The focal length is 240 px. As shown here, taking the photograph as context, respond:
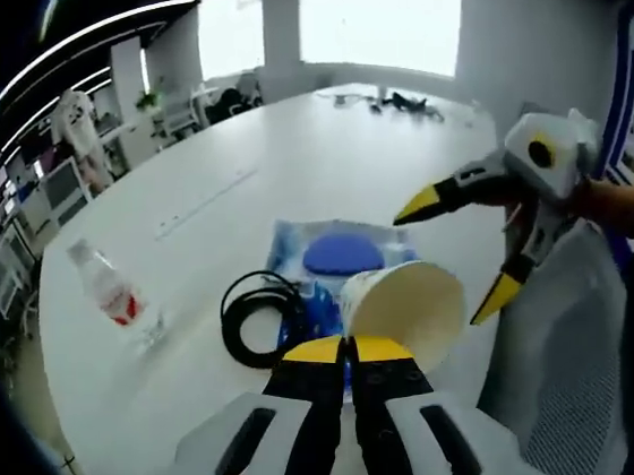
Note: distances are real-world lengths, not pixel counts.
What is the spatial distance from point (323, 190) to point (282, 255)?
19.7 centimetres

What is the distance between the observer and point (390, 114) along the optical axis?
905 mm

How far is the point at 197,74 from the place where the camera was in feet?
10.506

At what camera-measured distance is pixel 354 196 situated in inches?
18.14

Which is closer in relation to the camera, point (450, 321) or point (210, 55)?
point (450, 321)

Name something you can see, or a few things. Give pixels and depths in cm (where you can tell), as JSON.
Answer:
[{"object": "blue-and-clear pouch", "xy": [339, 256]}, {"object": "long white table", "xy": [293, 171], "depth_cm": 55.1}, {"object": "black cable coil", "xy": [254, 318]}, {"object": "grey mesh chair", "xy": [565, 352]}, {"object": "plastic water bottle", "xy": [108, 290]}, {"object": "white paper cup", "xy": [407, 307], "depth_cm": 11.8}]

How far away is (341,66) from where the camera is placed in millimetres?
2087

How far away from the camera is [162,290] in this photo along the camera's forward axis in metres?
0.321

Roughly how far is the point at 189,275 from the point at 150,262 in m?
0.110

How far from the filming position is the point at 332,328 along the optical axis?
0.248 meters

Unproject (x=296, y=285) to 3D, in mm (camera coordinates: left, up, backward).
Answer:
(28, -62, -307)

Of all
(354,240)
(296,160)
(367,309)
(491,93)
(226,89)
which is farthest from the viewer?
(226,89)

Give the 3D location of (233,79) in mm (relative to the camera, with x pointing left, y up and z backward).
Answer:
(1266, 2260, -2781)

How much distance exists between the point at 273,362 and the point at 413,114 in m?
1.092

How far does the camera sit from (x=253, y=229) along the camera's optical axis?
1.341ft

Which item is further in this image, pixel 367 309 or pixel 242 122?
pixel 242 122

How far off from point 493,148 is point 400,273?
886 millimetres

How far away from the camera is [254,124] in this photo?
0.887 metres
